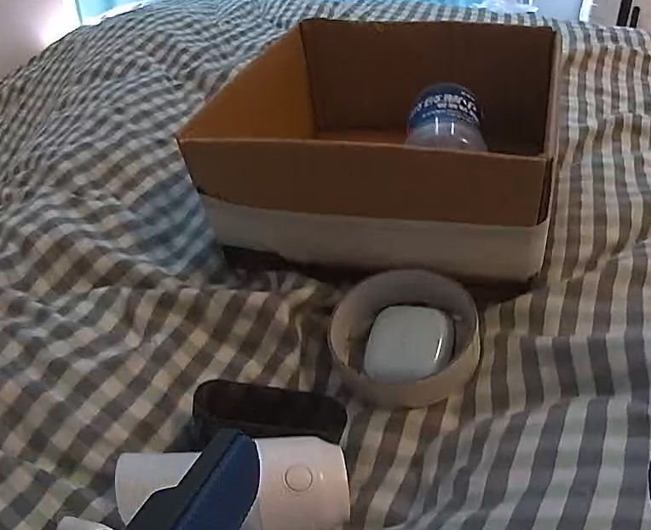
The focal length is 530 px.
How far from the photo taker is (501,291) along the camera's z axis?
305 millimetres

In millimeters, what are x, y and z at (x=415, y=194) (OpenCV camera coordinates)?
(46, -37, 271)

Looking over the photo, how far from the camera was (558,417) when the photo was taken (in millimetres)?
208

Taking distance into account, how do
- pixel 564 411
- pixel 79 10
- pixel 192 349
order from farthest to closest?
pixel 79 10
pixel 192 349
pixel 564 411

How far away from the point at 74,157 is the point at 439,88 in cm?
29.2

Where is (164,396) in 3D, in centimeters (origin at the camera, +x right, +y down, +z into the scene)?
(-8.7, 6.6, 26.2)

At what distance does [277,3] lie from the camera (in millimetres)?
751

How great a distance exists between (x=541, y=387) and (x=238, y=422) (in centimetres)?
15.0

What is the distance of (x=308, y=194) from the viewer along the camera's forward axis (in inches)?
11.61

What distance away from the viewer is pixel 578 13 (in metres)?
1.934

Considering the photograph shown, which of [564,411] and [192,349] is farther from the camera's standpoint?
[192,349]

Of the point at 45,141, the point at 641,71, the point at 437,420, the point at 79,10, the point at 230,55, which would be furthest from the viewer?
the point at 79,10

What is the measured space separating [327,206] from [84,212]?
179mm

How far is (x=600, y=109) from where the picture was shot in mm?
452

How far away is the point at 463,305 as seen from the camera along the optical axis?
28.7cm

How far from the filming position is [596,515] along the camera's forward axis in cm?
14.4

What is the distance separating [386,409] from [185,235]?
0.199 meters

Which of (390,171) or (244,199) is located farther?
(244,199)

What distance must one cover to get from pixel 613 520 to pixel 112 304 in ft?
0.912

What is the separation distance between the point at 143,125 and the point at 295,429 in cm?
32.6

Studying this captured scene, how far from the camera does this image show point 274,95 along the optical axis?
15.94 inches

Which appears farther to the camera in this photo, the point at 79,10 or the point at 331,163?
the point at 79,10

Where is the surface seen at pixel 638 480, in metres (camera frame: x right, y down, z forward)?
(0.108, 0.077, 0.151)
